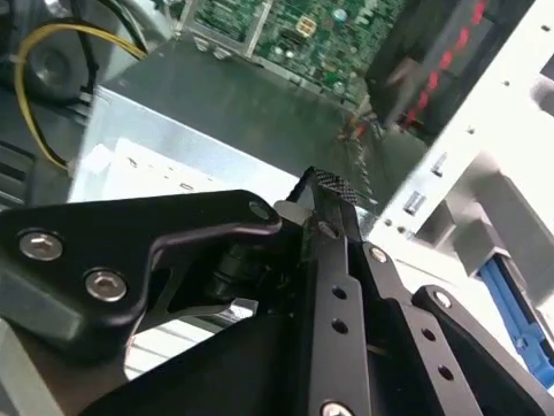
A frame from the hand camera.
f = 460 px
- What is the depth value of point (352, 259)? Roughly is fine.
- About 12 cm.
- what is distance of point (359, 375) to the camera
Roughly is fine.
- About 7 cm.
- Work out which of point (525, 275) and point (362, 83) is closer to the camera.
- Point (525, 275).
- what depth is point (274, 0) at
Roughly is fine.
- About 31 cm.
